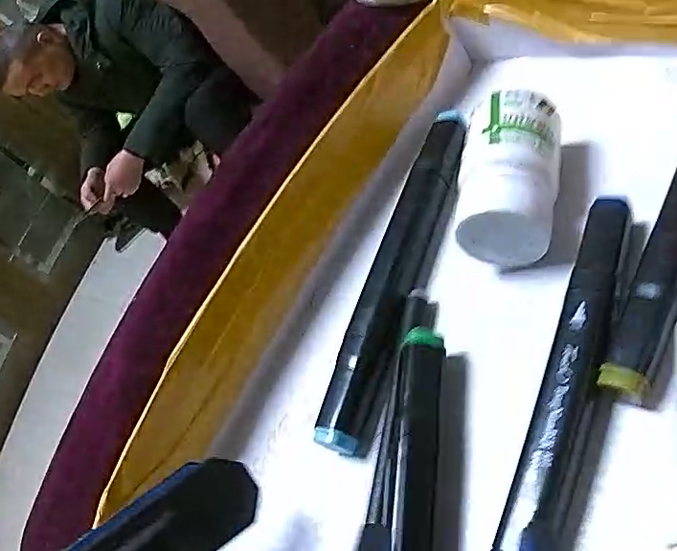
> Please tell me the depth of the surface at column 84, row 230 as seen from the camera. No need to be exact. Use a full sentence.
Seen from the camera, the surface at column 84, row 230 lies at a depth of 2.82 m.
> Let me check the distance from the surface at column 62, row 541 to the surface at column 22, row 138. No need to be exact. Use a full sentence.
The direct distance between the surface at column 62, row 541 and the surface at column 22, row 138 works out to 2.77 m.
> Figure out whether the surface at column 22, row 138 or the surface at column 361, row 298 is nearer the camera. Use a full sentence.
Of the surface at column 361, row 298 and the surface at column 22, row 138, nearest the camera position is the surface at column 361, row 298.
> Could you estimate how much farther the surface at column 32, row 413 is from the camera than the surface at column 62, row 541? No need to be exact. Use a full sentence.
The range offset of the surface at column 32, row 413 beyond the surface at column 62, row 541 is 2.12 m.
> From this vantage point, how far off is the surface at column 287, row 130? No need to be exact. Use a full sentence.
The distance from the camera to the surface at column 287, row 130 is 0.34 m.
> Could you work out the distance between the surface at column 84, row 230 and the surface at column 32, row 413? No need to be exact. Use a full sentence.
The 3D distance between the surface at column 84, row 230 and the surface at column 32, row 413 comes to 0.94 m.
> What distance separates the surface at column 361, row 298 from the surface at column 287, row 130? No need to be exact. Use a full sentence.
Measured in 3D, the distance from the surface at column 361, row 298 to the surface at column 287, row 130 is 0.17 m.
